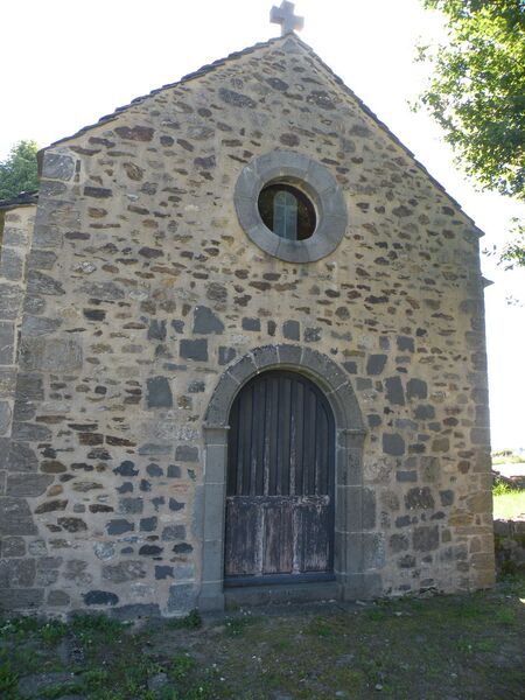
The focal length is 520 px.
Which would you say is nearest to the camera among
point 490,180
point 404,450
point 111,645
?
point 111,645

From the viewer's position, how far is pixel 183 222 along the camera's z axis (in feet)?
18.9

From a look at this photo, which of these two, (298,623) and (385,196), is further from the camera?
(385,196)

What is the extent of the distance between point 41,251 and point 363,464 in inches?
168

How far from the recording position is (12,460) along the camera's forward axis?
487 cm

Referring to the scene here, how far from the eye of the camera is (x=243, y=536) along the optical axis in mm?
5734

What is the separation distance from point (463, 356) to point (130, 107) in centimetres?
519

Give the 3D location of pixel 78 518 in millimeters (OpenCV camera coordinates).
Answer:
(-1764, 1618, 4957)

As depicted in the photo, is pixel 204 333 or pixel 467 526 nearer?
pixel 204 333

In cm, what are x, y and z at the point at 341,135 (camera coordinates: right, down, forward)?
(103, -281, 677)

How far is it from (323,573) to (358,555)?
464mm

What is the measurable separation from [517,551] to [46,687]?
20.9ft

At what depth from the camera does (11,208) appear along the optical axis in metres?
5.28

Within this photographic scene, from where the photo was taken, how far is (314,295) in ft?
20.3

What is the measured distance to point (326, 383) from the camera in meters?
6.08

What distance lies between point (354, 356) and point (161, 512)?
2848mm

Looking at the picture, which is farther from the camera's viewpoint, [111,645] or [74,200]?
[74,200]

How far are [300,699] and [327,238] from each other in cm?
472

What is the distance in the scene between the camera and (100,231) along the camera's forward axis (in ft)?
17.9

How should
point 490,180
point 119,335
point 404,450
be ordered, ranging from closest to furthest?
1. point 119,335
2. point 404,450
3. point 490,180

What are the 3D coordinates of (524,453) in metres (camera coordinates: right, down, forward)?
(12.09, 4.76, 23.83)

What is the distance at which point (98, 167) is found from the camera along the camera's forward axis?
219 inches

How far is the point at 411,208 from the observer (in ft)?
23.0
